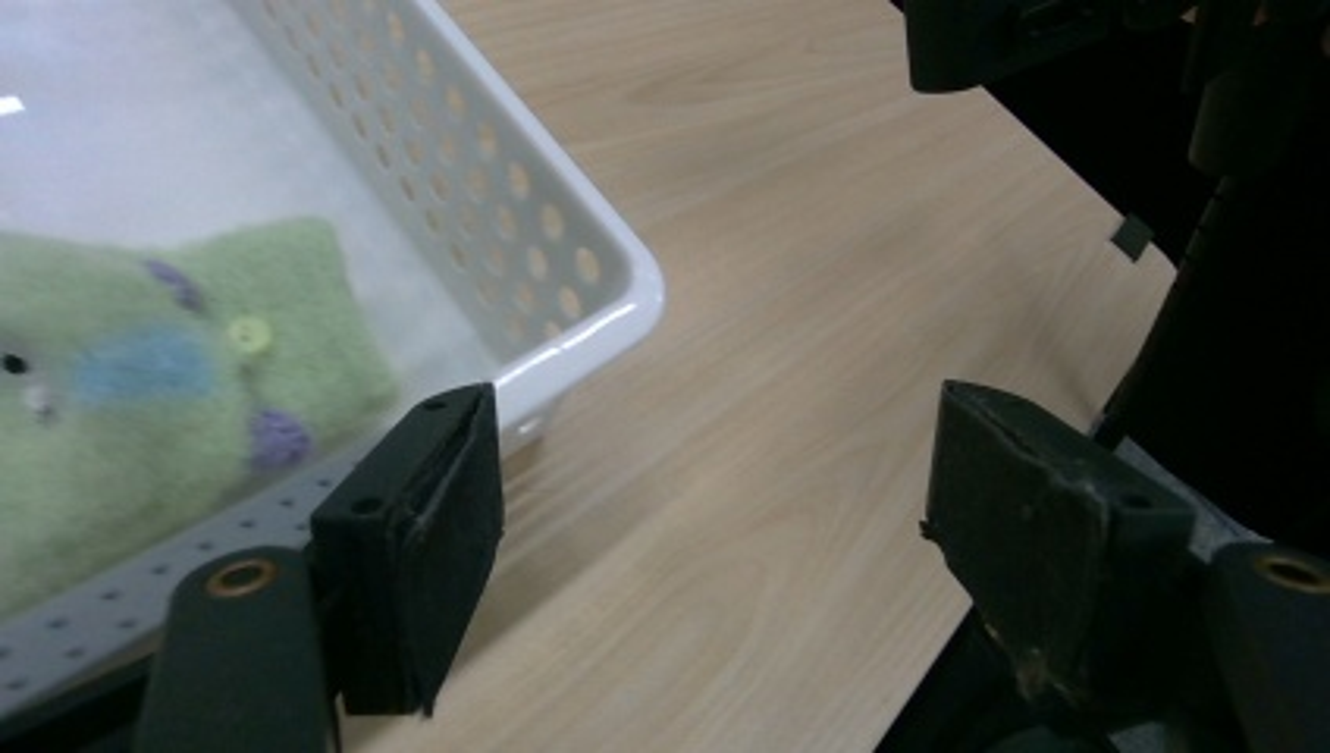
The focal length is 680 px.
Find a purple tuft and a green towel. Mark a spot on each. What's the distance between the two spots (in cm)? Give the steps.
Purple tuft: at (280, 437), depth ≈ 15.6 cm
Green towel: at (196, 368), depth ≈ 14.8 cm
Difference across the image ≈ 2.1 cm
Depth difference = 15.6 − 14.8 = 0.8 cm
Distance = √(difference across the image² + depth difference²) = √(2.1² + 0.8²) = 2.2 cm
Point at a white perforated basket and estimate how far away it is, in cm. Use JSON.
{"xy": [205, 117], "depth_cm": 23.2}
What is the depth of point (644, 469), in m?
0.226
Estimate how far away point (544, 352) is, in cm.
13.4
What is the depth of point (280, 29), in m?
0.243
